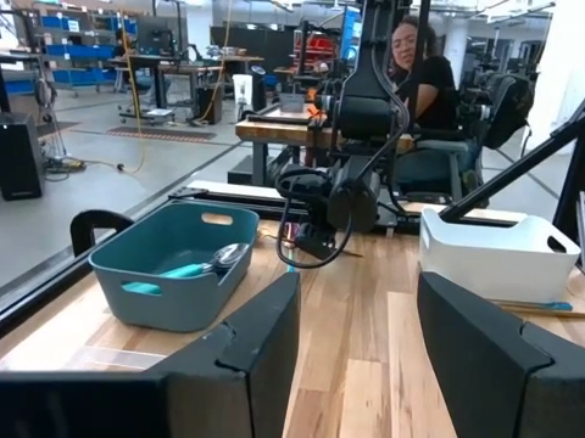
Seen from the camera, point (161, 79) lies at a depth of 540 cm.
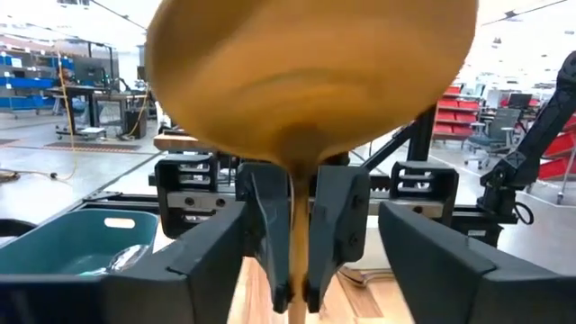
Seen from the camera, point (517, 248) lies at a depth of 248 cm.
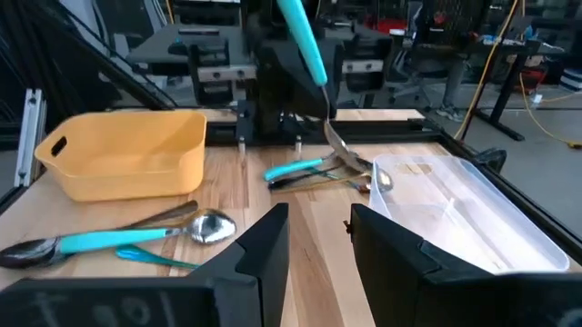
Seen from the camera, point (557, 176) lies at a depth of 216 cm.
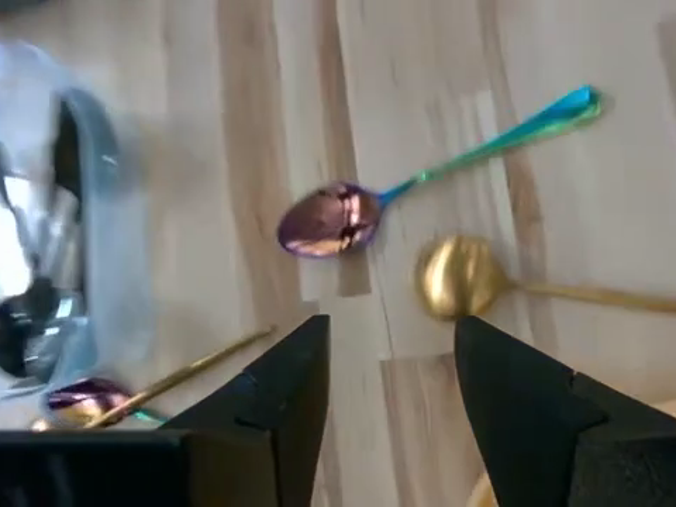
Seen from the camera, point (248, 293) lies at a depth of 30 cm.
